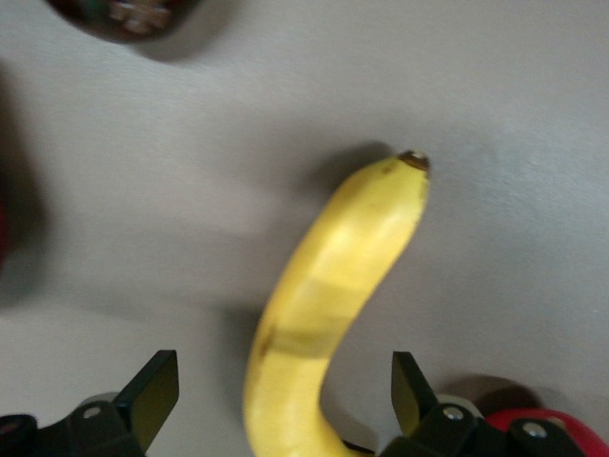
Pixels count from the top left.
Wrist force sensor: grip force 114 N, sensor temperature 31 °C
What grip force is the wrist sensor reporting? The wrist sensor reports a grip force of 114 N.
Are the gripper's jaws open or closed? Open
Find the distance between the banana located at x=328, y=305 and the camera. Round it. Depth: 0.16 metres.
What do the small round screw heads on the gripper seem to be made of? Metal
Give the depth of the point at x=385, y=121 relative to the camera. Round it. 0.17 metres, roughly.
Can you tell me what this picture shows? A yellow banana lies on a plain grey surface between the black jaws of a gripper, with parts of red and dark objects at the edges.
